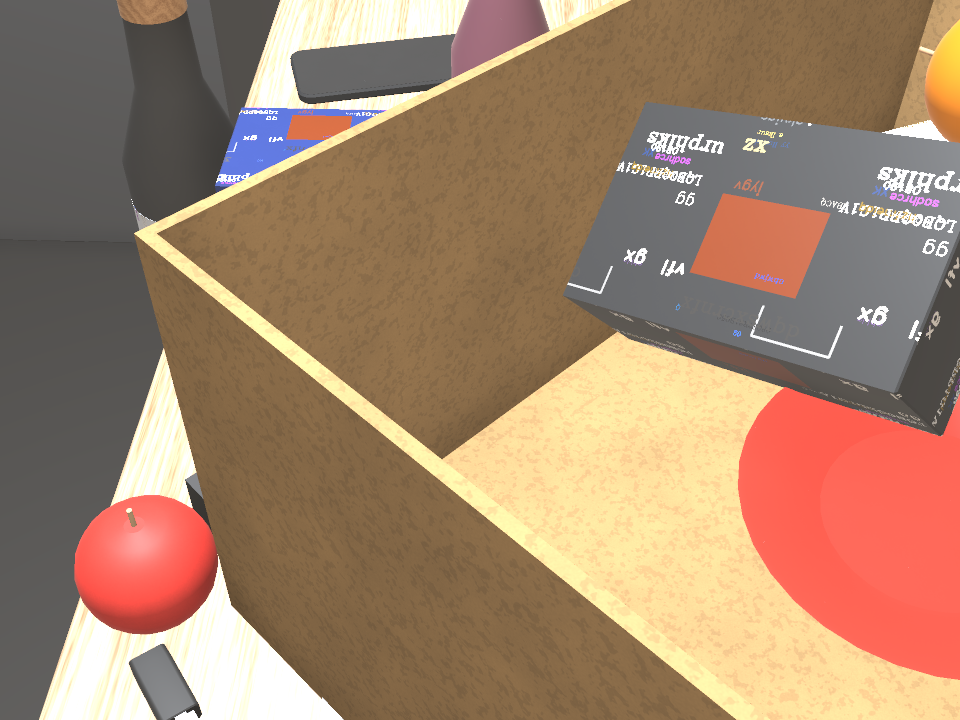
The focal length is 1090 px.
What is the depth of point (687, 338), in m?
0.451
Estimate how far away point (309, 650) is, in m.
0.460
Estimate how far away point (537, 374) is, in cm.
61.0
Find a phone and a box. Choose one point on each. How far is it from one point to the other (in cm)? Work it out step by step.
Phone: at (372, 69), depth ≈ 86.7 cm
Box: at (787, 257), depth ≈ 42.0 cm
Difference in the image plane ≈ 27.9 cm
Depth difference = 86.7 - 42.0 = 44.7 cm
Distance = sqrt(difference in the image plane^2 + depth difference^2) = sqrt(27.9^2 + 44.7^2) = 52.7 cm
